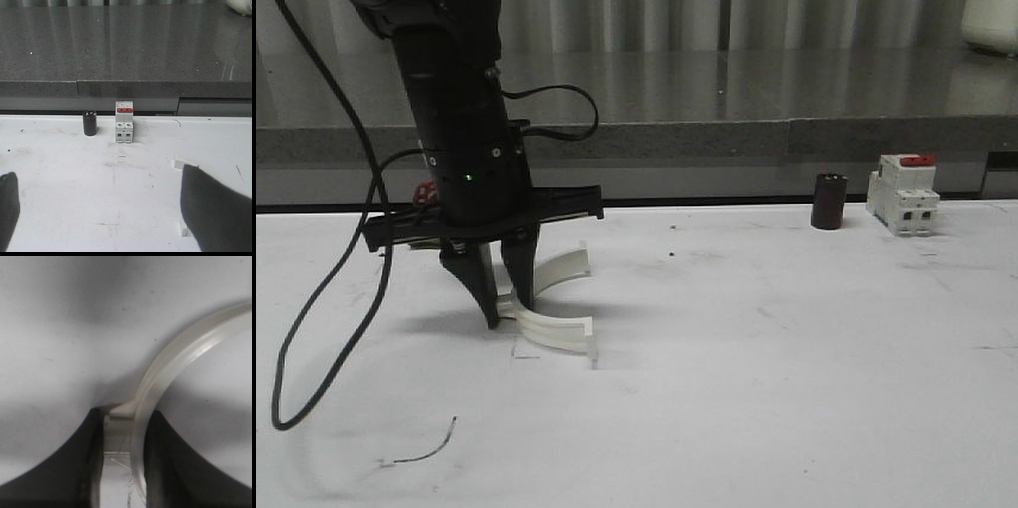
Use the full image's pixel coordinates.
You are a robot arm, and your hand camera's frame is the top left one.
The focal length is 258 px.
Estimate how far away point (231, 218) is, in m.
0.078
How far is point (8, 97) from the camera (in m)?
0.604
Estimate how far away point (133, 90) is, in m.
0.567
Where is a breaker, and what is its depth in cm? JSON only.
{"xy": [124, 122], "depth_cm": 53.1}
